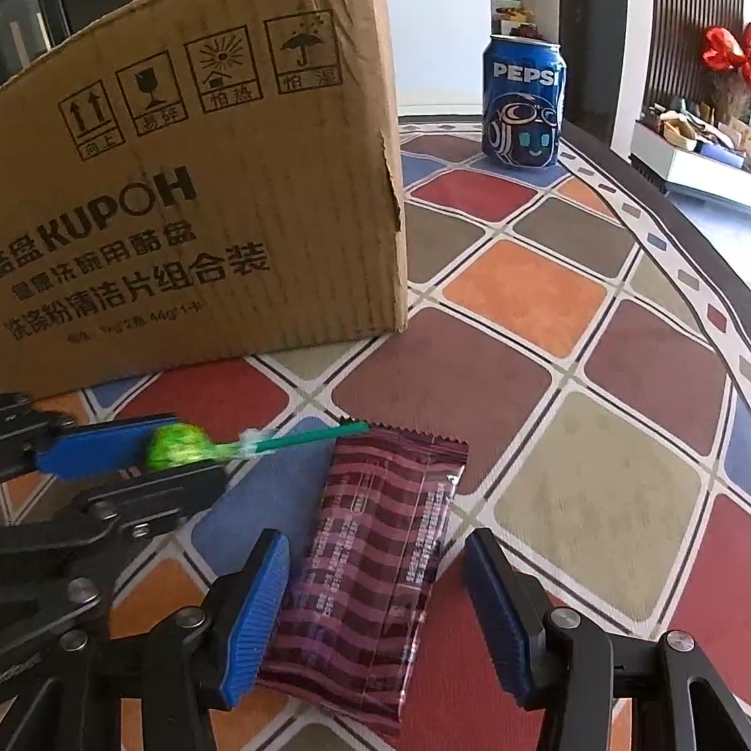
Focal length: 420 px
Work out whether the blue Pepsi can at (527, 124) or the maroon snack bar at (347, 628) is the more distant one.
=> blue Pepsi can
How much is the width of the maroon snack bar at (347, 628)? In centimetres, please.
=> 3.8
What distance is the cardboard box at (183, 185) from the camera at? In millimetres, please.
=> 100
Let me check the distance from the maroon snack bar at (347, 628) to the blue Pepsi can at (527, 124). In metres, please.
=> 0.323
